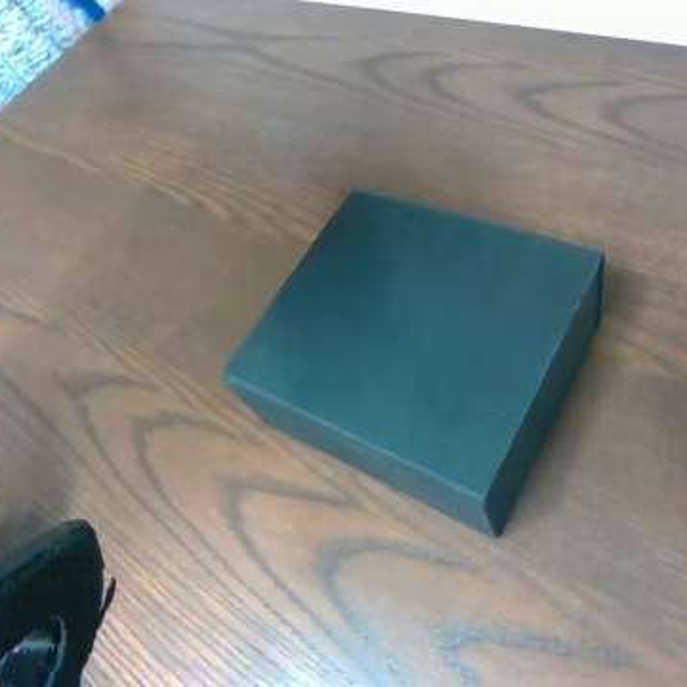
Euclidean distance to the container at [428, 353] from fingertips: 0.300 m
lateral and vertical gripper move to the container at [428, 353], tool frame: right by 0.020 m; down by 0.100 m
